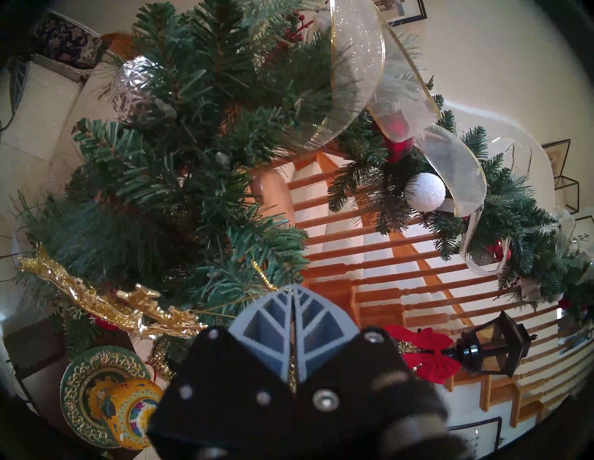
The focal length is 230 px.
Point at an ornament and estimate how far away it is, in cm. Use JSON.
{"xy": [425, 189], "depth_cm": 36.6}
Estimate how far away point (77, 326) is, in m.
0.23
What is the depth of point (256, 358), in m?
0.06
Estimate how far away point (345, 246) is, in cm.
86.7
